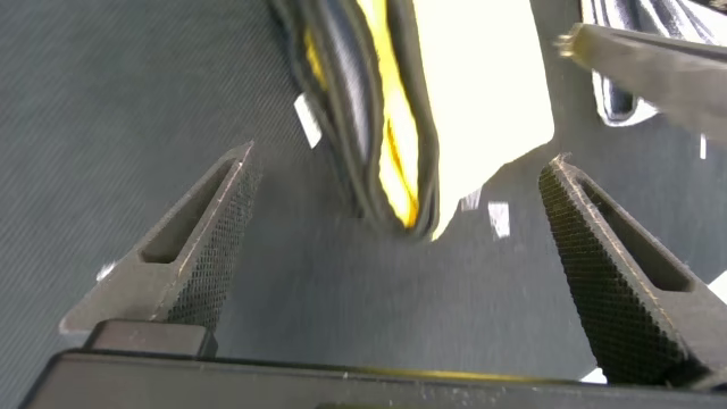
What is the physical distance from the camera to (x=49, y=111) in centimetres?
13.7

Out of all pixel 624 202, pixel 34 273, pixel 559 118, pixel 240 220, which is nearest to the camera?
pixel 240 220

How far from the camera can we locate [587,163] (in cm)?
31.3

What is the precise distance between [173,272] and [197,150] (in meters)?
0.10

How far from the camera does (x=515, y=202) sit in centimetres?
26.9

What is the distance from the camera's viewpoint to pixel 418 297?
0.750 ft

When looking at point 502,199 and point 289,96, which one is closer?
point 289,96

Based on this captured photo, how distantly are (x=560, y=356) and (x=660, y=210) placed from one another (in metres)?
0.21

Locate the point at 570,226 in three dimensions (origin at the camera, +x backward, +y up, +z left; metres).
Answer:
(-0.103, -0.007, -0.060)

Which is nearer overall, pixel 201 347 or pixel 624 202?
pixel 201 347

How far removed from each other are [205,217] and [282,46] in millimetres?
120

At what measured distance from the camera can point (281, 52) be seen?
18.0 cm

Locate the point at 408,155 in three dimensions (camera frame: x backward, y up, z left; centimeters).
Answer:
(-18.9, 2.5, -2.7)

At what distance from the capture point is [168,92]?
15.7cm

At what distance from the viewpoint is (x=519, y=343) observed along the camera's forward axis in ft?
0.91

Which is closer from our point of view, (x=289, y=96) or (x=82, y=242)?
(x=82, y=242)

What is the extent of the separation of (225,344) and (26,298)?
7.8 centimetres

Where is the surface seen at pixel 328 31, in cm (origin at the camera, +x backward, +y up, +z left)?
(-16.2, 7.6, 1.2)

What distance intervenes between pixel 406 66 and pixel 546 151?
0.550ft

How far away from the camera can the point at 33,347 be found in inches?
5.41

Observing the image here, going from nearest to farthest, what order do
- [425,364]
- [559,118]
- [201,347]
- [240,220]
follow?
[201,347] → [240,220] → [425,364] → [559,118]

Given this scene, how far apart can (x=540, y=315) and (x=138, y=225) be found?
0.28m

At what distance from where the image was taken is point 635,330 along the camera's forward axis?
7.7 cm
